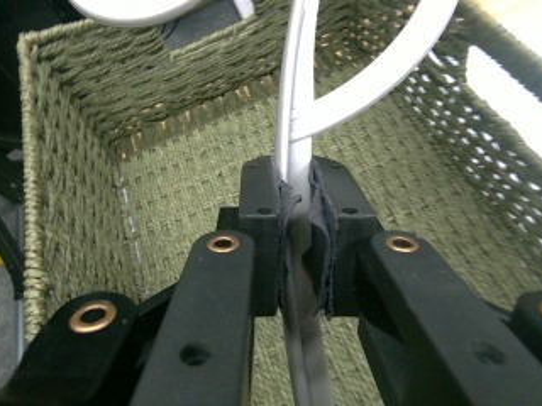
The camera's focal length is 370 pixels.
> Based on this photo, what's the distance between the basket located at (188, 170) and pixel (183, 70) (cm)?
around 8.6 cm
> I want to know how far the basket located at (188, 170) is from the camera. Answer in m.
around 0.316 m
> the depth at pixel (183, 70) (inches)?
around 12.4 in
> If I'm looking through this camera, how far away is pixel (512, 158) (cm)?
around 21.0 cm
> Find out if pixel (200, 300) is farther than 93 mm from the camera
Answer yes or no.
no
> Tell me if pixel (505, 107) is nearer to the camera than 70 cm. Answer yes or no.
yes
